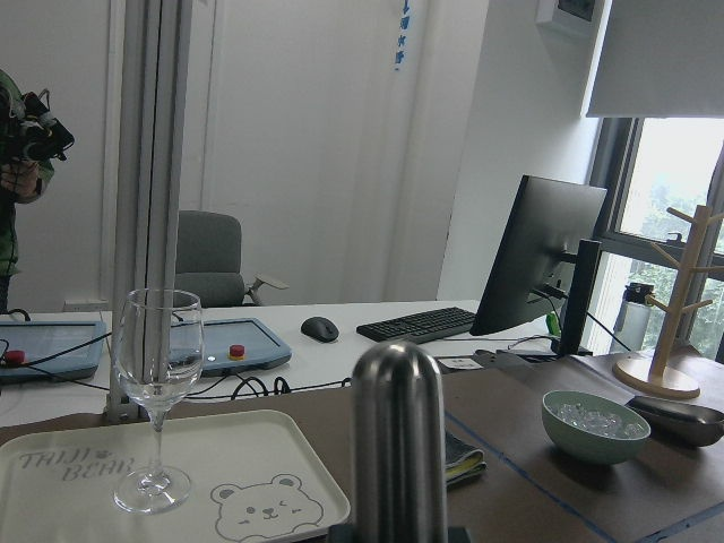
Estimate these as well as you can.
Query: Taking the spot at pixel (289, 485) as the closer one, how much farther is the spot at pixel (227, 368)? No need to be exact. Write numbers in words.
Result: Eighteen inches
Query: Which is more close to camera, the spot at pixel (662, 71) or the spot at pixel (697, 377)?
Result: The spot at pixel (697, 377)
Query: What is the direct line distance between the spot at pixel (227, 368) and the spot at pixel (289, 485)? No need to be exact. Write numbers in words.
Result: Nineteen inches
